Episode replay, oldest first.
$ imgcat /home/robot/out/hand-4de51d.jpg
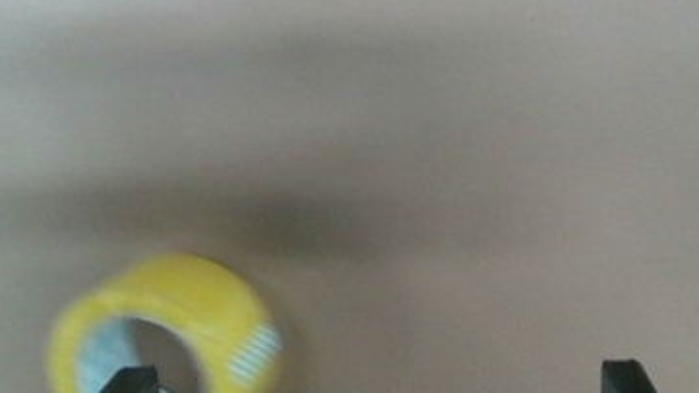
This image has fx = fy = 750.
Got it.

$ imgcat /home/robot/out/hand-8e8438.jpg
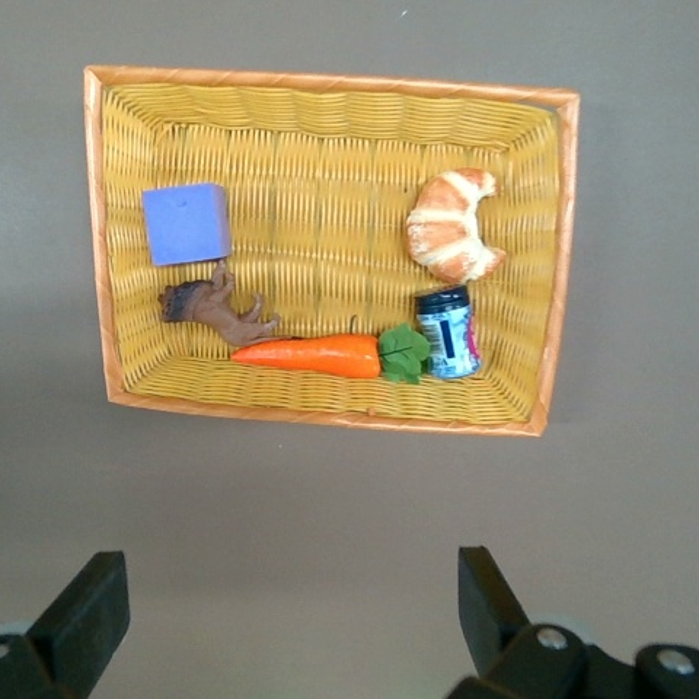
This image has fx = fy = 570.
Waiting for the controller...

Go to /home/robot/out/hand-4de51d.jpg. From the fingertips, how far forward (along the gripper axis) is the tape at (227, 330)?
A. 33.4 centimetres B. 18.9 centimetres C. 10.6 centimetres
B. 18.9 centimetres
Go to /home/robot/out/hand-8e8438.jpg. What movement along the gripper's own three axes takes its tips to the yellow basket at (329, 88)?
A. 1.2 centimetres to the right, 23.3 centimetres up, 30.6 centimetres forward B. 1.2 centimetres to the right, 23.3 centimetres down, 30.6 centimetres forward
A. 1.2 centimetres to the right, 23.3 centimetres up, 30.6 centimetres forward
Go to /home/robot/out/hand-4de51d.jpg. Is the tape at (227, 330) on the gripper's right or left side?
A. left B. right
A. left
